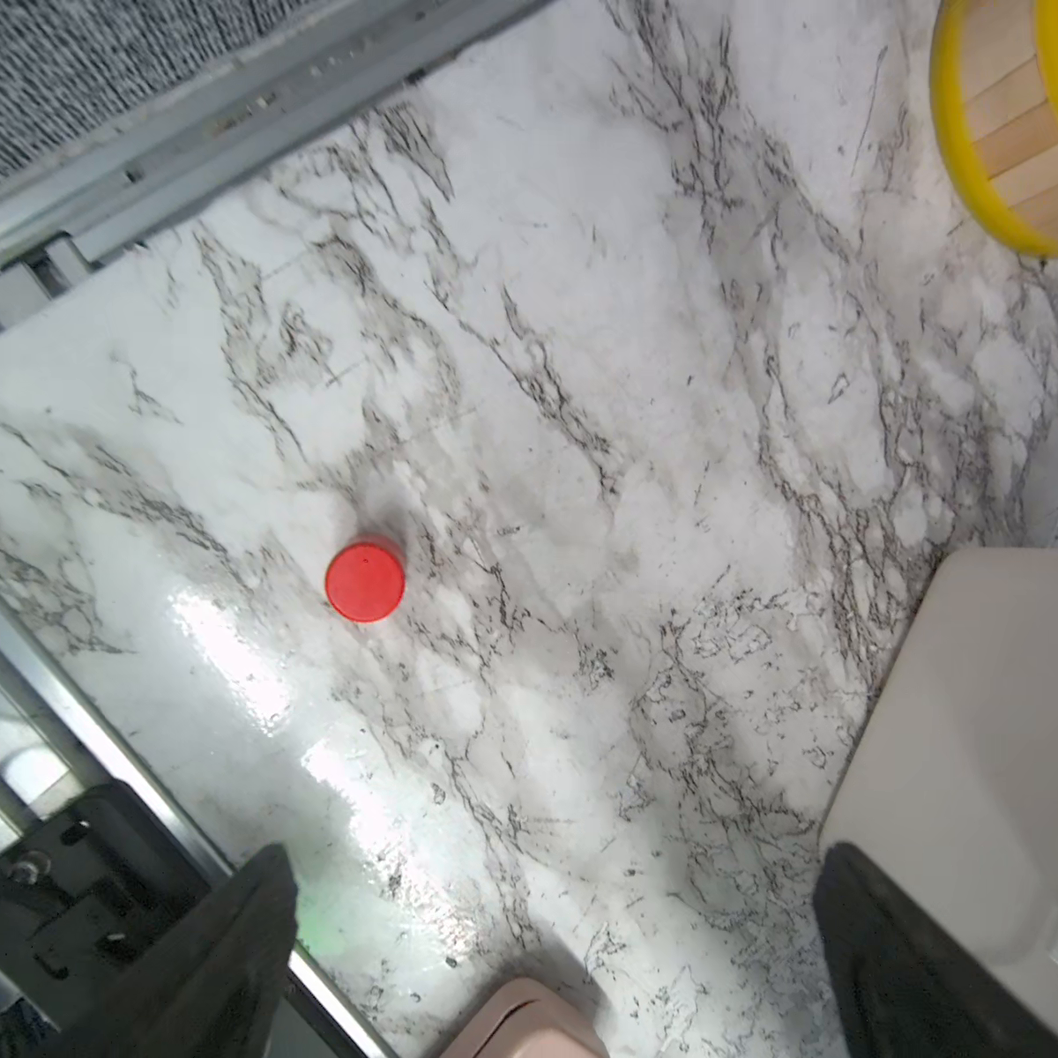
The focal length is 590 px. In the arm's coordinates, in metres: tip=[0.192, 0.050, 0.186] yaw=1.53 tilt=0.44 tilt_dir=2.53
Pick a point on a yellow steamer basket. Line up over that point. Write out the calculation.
Yellow steamer basket: at (1054, 185)
Spot straight below the gripper: (448, 621)
Offset right in the picture ≈ 0.286 m
Offset up in the picture ≈ 0.190 m
Picture right, in the arm's axes = (cos(yaw), sin(yaw)) = (cos(1.53), sin(1.53)) = (0.041, 0.999)
Picture up, in the arm's axes = (-sin(yaw), cos(yaw)) = (-0.999, 0.041)
Move = offset right · picture right + offset up · picture up = 0.286 · (0.041, 0.999) + 0.190 · (-0.999, 0.041) = (-0.178, 0.294) m
Goal = tip + move = (0.192, 0.050) + (-0.178, 0.294) = (0.014, 0.344) m
Distance to move = √((-0.178)² + 0.294²) = 0.344 m
Lined up before moving (within 0.02 m)? 0.344 ≥ 0.02, so no
